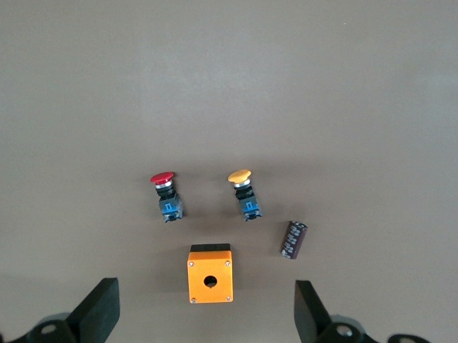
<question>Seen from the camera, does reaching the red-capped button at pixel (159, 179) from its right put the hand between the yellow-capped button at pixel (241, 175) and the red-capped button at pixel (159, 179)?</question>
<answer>Yes.</answer>
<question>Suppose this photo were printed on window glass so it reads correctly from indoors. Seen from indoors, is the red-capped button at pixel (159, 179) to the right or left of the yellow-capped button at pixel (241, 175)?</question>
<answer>Left.</answer>
